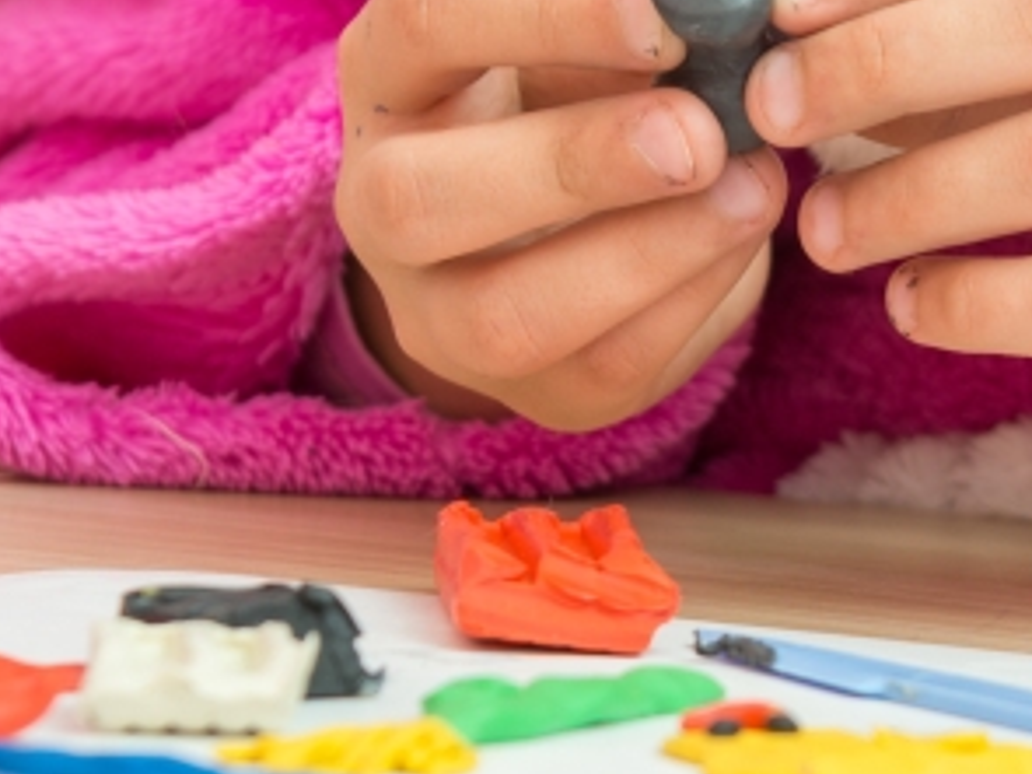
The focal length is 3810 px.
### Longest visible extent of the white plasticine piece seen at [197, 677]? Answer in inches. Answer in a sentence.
The real-world length of the white plasticine piece seen at [197, 677] comes to approximately 1.0 in.

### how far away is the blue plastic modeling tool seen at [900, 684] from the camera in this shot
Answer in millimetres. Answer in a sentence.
The blue plastic modeling tool seen at [900, 684] is at a depth of 459 mm.

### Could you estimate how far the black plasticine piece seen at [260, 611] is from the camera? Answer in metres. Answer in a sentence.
In camera coordinates, the black plasticine piece seen at [260, 611] has a depth of 0.447 m.

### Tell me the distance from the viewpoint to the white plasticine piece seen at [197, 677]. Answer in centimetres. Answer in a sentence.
From the lens, the white plasticine piece seen at [197, 677] is about 41.7 cm away.

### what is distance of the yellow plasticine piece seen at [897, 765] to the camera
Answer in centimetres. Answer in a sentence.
Looking through the camera, the yellow plasticine piece seen at [897, 765] is about 41.3 cm away.

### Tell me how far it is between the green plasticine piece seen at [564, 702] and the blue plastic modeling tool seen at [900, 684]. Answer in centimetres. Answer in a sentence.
Measured in 3D, the distance from the green plasticine piece seen at [564, 702] to the blue plastic modeling tool seen at [900, 684] is 4.6 cm.

